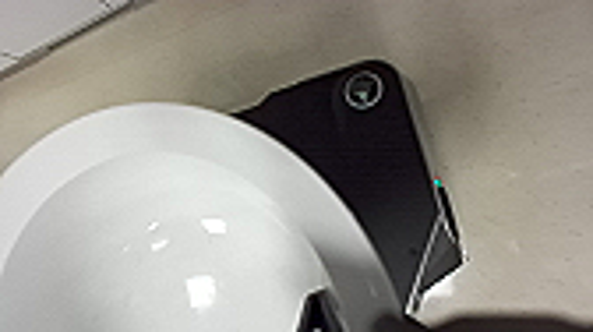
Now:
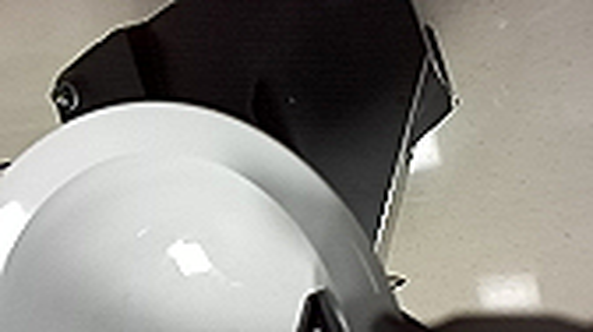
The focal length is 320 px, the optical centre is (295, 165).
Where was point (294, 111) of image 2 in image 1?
hidden
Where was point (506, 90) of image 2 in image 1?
[517, 247]
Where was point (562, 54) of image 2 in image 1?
[572, 223]
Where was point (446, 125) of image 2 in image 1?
[457, 271]
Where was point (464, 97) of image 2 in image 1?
[475, 246]
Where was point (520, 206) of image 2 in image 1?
out of view
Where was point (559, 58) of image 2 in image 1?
[568, 226]
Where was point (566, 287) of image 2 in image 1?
out of view
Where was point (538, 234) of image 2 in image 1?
out of view
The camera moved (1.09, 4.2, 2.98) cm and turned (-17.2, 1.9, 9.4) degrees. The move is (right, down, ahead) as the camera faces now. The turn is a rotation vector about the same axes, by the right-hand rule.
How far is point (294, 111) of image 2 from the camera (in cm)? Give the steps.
Match in image 1: hidden, so can't triangulate
Depth by eye: about 42.4 cm
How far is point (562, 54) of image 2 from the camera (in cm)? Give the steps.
Match in image 1: (572, 223)
Lens distortion: small
With the camera's turn undone = (572, 223) rotated by (17.2, -1.9, -9.4) degrees = (555, 82)
Disparity in y = 82 - 54 = 28 px
Pixels from centre = 82 - 165 = -83 px
Depth = (focal length * move down - pixels from centre * move ahead) / disparity = (320 * 4.2 - (-83) * 2.98) / 28 = (1344 - (-247.34)) / 28 = 1591.34 / 28 = 56.8 cm
